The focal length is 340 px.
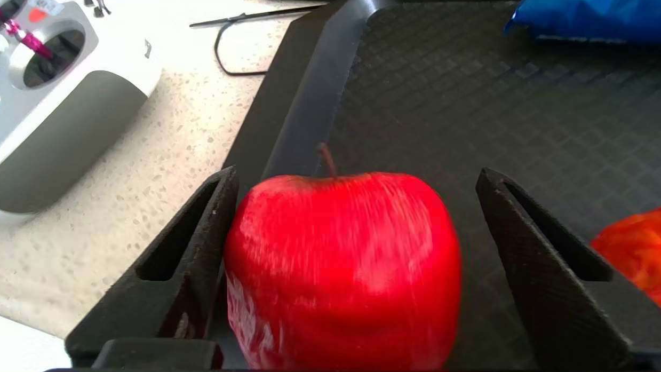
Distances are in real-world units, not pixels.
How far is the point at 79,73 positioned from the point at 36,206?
0.092 metres

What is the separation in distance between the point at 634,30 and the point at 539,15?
0.046 meters

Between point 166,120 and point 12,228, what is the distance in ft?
0.419

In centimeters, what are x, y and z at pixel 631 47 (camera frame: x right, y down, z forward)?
(17.6, -8.1, 19.9)

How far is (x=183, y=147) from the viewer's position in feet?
0.827

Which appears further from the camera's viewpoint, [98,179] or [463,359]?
[98,179]

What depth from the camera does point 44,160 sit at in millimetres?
218

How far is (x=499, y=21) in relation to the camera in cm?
24.0

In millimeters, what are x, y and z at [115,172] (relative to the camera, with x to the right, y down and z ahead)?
(-157, -10, 249)

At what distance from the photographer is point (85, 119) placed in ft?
0.741

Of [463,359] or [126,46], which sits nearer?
[463,359]

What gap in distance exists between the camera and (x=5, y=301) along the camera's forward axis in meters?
0.212

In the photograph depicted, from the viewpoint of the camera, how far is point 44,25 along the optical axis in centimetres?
23.4

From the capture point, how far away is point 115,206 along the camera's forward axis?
234 mm

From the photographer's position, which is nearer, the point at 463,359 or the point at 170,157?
the point at 463,359

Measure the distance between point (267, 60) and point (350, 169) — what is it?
5.51 inches

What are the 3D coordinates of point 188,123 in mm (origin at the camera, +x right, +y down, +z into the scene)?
(-109, -48, 264)

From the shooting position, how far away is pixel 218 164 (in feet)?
0.777

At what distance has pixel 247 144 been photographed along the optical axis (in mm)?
200

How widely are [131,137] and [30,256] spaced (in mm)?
103

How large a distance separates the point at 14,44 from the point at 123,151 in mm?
98
